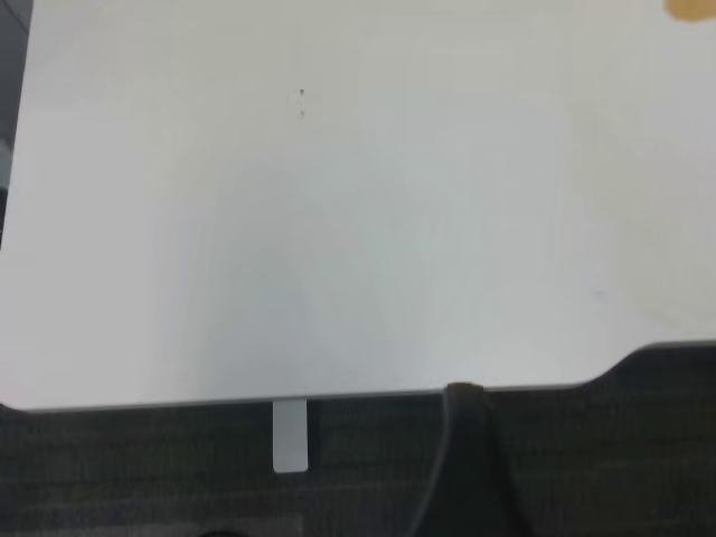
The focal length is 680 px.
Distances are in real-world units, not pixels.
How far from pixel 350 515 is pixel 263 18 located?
0.845m

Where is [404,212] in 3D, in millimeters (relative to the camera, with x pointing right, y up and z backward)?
(28, 47, -491)

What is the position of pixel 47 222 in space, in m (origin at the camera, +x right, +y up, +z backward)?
(-0.227, 0.039, -0.495)

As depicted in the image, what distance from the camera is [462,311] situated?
1.529ft

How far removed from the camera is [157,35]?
1.785ft

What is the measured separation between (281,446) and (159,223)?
74.3 centimetres

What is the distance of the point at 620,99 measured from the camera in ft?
1.698

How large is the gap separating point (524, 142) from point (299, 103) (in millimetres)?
171

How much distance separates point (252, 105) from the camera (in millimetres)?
522

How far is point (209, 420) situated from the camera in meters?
1.191

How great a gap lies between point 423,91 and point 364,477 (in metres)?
0.797

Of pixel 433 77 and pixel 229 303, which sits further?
pixel 433 77

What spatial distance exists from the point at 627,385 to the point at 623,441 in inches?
3.73

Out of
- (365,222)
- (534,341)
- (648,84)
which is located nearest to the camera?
(534,341)

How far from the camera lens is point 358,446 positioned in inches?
46.20

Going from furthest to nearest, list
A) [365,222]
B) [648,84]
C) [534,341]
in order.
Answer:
1. [648,84]
2. [365,222]
3. [534,341]

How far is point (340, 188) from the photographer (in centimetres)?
49.8

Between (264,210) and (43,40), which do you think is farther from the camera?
(43,40)

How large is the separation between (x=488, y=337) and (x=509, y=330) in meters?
0.015

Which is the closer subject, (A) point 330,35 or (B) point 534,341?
(B) point 534,341

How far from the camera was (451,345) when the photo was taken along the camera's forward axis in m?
0.459

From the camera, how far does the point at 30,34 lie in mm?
547

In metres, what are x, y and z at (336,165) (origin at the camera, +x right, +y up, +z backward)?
(-0.022, 0.082, -0.504)
